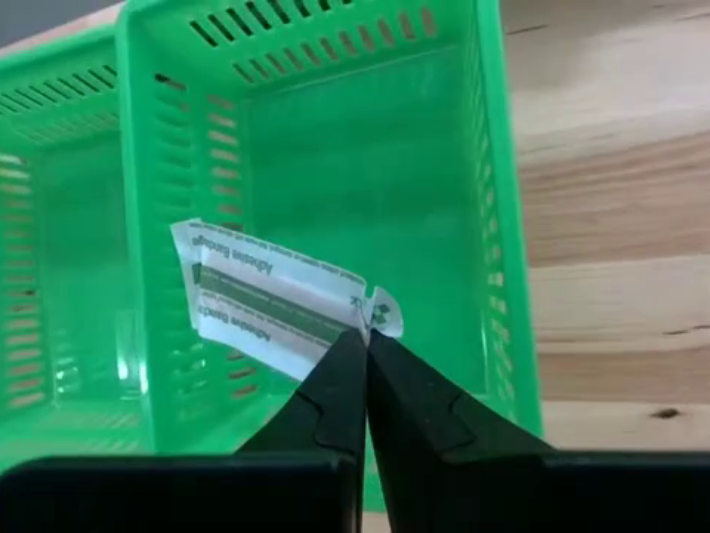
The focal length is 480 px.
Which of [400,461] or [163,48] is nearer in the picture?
[400,461]

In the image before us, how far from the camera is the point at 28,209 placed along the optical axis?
220 millimetres

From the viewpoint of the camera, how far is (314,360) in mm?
126

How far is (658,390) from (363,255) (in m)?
0.106

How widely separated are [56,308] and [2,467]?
78mm

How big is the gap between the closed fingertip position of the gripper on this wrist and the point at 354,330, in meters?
0.006

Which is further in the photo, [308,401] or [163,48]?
[163,48]

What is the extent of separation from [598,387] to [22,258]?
0.813ft

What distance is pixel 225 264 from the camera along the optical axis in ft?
0.413

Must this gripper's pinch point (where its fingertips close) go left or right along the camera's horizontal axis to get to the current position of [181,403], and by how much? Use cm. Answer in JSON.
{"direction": "left", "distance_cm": 6.1}

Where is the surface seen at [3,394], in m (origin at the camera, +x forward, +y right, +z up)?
(0.202, -0.157, -0.057)

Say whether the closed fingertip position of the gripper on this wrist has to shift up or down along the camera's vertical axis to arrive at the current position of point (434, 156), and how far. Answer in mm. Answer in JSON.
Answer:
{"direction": "up", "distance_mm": 58}

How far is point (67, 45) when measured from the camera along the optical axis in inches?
6.12

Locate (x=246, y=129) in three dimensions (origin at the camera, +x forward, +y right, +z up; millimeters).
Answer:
(192, -45, 56)

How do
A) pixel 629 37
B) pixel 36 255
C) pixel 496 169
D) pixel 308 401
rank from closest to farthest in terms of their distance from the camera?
pixel 308 401 < pixel 496 169 < pixel 629 37 < pixel 36 255

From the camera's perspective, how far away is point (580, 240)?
16.0cm

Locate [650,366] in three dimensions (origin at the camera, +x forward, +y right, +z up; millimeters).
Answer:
(158, 94, -32)

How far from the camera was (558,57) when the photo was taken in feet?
0.530

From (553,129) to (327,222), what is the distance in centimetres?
8.4

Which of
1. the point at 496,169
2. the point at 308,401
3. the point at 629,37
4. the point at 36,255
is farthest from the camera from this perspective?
the point at 36,255

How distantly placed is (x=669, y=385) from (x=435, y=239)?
87mm

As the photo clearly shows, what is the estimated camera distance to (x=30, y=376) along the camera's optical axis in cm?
21.3

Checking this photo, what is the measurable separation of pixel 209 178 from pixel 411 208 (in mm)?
76

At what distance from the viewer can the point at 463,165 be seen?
169 millimetres

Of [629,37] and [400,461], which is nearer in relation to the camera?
[400,461]

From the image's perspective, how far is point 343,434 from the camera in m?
0.062

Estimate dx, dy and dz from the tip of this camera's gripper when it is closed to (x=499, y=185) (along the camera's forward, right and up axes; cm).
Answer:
(0.5, 3.0, 3.7)
